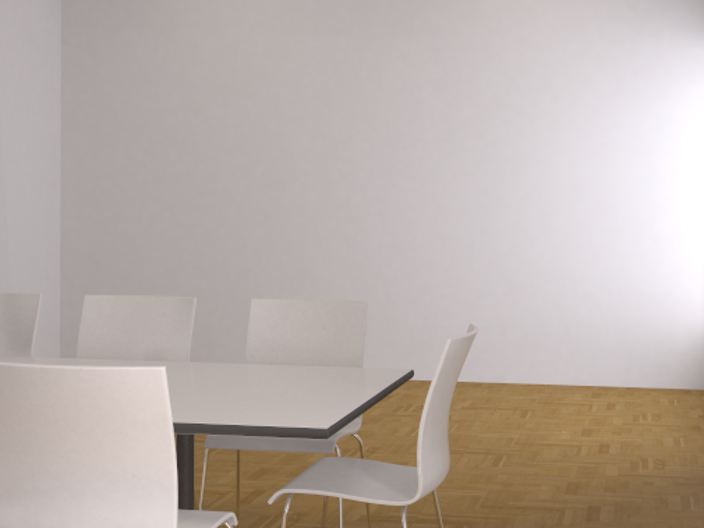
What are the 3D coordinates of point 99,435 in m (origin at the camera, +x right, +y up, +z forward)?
(-0.58, -0.40, 2.94)

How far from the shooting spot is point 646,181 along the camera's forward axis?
8828 mm

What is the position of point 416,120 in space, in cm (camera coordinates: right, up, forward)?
(48, 107, 921)

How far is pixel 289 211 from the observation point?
31.0ft

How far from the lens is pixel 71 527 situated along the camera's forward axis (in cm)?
299

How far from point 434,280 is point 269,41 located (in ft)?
7.26

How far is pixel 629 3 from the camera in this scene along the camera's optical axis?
8.80 meters

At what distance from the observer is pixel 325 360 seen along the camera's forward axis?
4.84 metres

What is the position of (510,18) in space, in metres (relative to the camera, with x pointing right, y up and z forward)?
(1.17, 1.81, 9.00)

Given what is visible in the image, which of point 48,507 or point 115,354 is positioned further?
point 115,354

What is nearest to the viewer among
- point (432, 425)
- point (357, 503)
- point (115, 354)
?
point (432, 425)

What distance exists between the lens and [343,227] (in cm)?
937

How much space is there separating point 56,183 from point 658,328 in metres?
4.75

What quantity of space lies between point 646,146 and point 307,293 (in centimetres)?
276

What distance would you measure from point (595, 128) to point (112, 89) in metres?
3.75

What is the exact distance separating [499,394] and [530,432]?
143 cm

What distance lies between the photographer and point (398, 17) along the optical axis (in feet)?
30.2

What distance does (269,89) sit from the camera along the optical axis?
9457 mm

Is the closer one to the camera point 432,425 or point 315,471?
point 432,425

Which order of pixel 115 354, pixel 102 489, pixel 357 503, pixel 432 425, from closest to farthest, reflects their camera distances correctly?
pixel 102 489 < pixel 432 425 < pixel 115 354 < pixel 357 503

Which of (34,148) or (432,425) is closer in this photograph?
(432,425)

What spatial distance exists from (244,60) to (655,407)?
4.04 meters

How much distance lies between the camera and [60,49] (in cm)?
982
